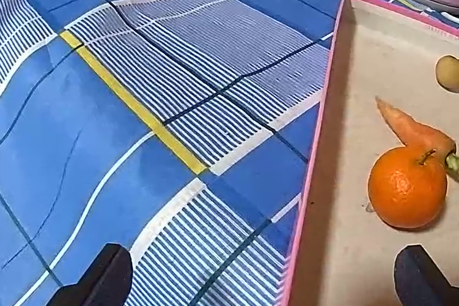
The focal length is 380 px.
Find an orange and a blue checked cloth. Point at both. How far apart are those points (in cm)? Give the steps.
Orange: at (406, 182), depth ≈ 15.4 cm
Blue checked cloth: at (137, 66), depth ≈ 22.4 cm
Difference in the image plane ≈ 15.5 cm
Depth difference = 22.4 - 15.4 = 7.0 cm
Straight-line distance = sqrt(difference in the image plane^2 + depth difference^2) = sqrt(15.5^2 + 7.0^2) = 17.0 cm
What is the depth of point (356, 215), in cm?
17.4
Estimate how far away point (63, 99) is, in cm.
20.5
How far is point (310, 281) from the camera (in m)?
0.148
